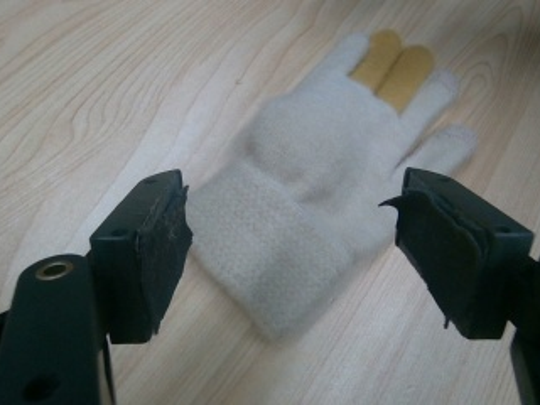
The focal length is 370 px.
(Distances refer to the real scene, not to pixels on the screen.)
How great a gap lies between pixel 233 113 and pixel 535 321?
173mm

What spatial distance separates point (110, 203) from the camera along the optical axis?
6.96 inches

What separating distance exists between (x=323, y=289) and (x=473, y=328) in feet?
0.289

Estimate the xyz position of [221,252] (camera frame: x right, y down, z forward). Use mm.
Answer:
(-21, 22, 159)

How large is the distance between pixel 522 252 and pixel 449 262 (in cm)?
1.5

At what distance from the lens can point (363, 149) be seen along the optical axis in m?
0.192

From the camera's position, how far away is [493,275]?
0.072m

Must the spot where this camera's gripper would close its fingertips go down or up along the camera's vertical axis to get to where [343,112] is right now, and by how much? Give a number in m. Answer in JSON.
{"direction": "up", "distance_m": 0.049}

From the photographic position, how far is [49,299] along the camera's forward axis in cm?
6.2

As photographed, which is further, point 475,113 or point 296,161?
point 475,113

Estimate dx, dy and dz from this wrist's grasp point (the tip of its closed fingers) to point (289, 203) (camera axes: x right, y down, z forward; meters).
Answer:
(-0.001, -0.002, 0.058)

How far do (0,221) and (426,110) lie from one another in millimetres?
231

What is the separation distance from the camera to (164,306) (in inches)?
3.28

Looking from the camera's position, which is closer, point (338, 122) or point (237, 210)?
point (237, 210)

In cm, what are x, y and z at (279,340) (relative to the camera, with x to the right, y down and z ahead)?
(0.4, 6.1, 16.2)

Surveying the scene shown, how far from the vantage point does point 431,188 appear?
92mm

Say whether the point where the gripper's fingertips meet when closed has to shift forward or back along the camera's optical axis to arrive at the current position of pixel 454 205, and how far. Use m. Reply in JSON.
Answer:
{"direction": "back", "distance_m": 0.029}

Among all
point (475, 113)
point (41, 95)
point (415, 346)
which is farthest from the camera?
point (475, 113)

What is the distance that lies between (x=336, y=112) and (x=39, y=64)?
0.168 meters

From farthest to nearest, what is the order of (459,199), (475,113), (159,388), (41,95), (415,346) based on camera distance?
(475,113) > (41,95) > (415,346) > (159,388) > (459,199)

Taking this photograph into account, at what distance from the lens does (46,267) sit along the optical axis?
2.79 inches

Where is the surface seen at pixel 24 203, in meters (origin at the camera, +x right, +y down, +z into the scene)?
(-0.116, 0.000, 0.172)

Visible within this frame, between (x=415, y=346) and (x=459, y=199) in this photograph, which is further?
(x=415, y=346)

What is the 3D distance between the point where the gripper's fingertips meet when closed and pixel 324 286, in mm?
63

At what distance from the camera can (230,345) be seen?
0.158 metres

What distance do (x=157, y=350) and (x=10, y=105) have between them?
5.90 inches

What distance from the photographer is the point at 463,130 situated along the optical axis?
0.222 m
